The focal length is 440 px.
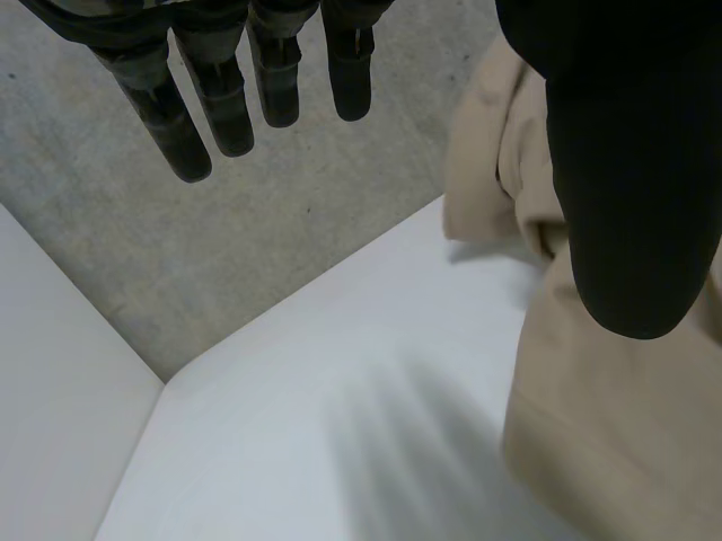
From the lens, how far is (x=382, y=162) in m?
0.715

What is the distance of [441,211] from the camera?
660mm

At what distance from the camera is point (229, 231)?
69.5 centimetres

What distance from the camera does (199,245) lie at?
0.690 m

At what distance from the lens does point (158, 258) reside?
68.3 cm

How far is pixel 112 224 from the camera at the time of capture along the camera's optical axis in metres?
0.658

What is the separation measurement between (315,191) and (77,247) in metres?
0.366

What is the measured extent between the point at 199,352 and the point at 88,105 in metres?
0.400

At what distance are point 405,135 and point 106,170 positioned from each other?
45.3 cm

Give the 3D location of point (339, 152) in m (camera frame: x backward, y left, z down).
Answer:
(-0.698, 0.036, -0.192)

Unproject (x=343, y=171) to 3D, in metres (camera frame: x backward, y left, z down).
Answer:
(-0.706, 0.030, -0.163)

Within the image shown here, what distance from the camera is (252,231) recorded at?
27.60 inches

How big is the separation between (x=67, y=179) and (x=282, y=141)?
31.3cm

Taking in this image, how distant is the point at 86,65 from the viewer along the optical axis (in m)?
0.602

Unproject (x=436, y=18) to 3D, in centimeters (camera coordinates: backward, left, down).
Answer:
(-67.7, -11.4, -39.4)

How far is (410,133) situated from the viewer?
0.712m

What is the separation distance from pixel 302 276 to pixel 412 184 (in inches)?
9.32

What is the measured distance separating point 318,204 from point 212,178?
0.544 ft
